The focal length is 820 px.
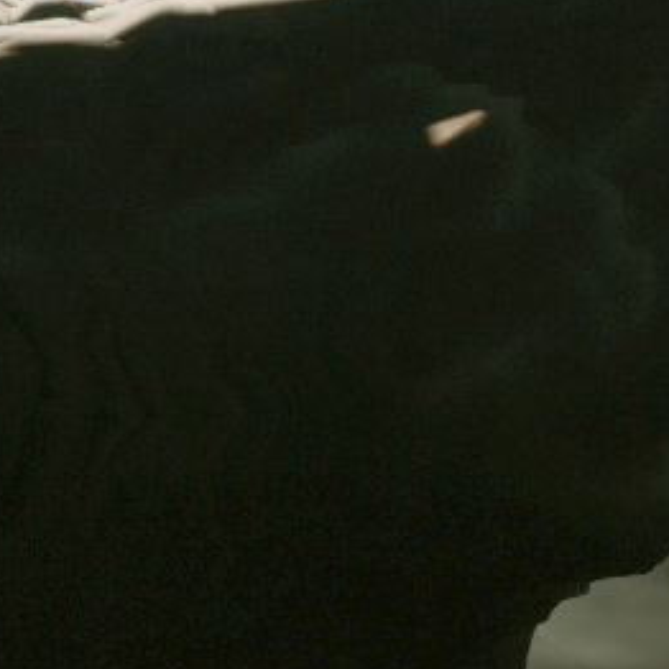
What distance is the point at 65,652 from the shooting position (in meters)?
8.19

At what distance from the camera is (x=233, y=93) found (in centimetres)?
926

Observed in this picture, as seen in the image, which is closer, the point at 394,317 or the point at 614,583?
the point at 394,317

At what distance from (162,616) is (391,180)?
16.5ft

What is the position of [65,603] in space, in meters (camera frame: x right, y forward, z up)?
(-2.89, 8.46, -2.91)

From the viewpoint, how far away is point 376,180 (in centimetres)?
751

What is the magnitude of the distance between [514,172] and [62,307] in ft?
16.9

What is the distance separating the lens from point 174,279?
8862 millimetres

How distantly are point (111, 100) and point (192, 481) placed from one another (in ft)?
13.3

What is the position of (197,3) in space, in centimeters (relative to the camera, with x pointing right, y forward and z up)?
(-139, 875, 329)

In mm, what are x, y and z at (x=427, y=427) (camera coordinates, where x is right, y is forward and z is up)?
(993, 8650, -1022)

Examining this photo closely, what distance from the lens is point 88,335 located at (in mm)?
9229

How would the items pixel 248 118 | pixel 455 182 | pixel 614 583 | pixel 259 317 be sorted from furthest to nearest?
pixel 614 583 → pixel 248 118 → pixel 259 317 → pixel 455 182

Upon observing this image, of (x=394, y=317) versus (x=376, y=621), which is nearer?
(x=394, y=317)

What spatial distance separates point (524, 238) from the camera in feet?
26.6

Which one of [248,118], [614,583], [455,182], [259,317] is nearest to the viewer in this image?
[455,182]

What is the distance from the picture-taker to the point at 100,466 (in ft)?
29.8

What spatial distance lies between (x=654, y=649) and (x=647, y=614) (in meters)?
2.51

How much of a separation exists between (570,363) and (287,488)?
10.8ft

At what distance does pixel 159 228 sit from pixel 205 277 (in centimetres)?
68

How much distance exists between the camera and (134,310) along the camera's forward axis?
29.6ft

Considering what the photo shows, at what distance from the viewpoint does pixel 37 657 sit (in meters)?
8.14

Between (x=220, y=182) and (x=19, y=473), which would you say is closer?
(x=220, y=182)
